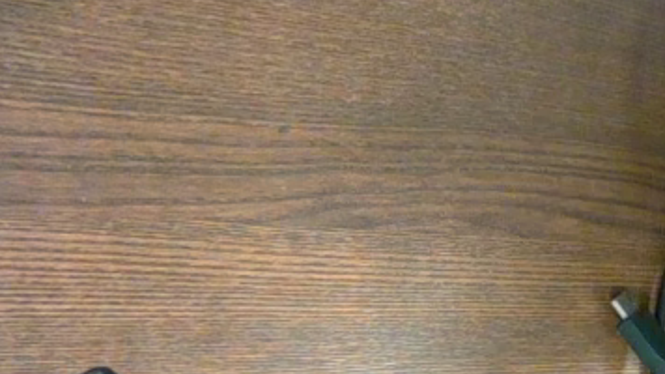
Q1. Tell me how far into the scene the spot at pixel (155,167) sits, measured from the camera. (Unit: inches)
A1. Roughly 8.2 in.

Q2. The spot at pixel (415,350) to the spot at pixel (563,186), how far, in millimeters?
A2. That's roughly 99 mm.

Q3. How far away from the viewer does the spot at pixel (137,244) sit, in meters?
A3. Depth: 0.205 m.

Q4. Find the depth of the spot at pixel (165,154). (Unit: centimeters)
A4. Roughly 21.1 cm from the viewpoint.

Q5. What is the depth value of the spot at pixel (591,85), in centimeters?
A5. Estimated at 26.9 cm.

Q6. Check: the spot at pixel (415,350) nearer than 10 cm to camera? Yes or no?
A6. no

